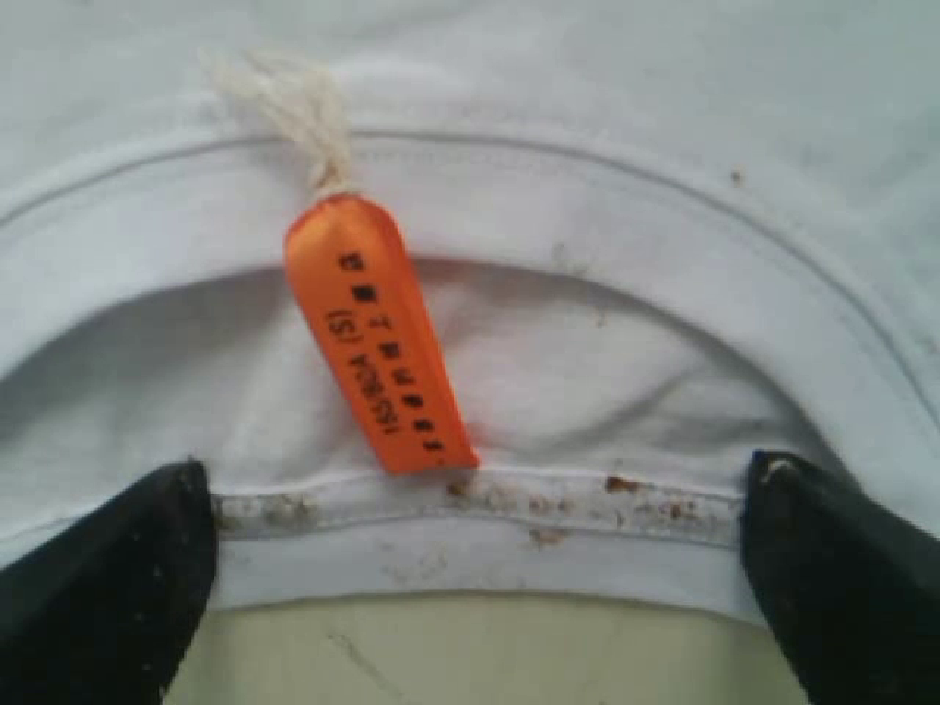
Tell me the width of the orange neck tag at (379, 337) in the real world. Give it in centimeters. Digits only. 1.5
